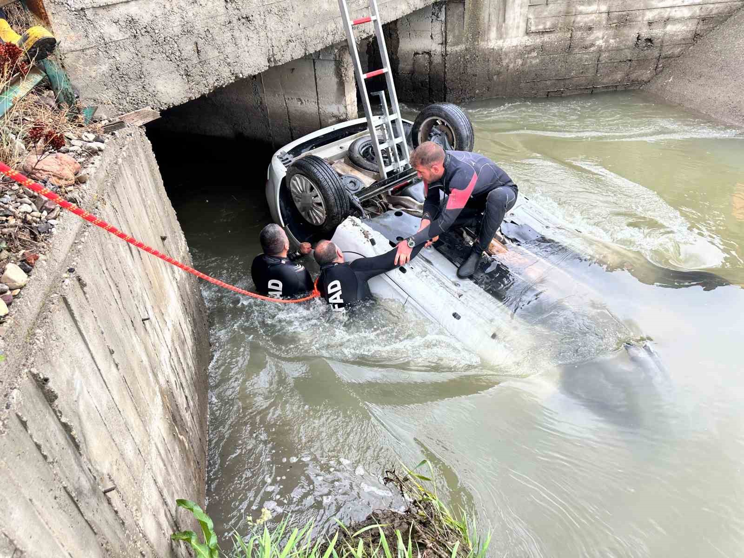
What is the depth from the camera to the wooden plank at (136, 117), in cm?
423.8
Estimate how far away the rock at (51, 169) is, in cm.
277.1
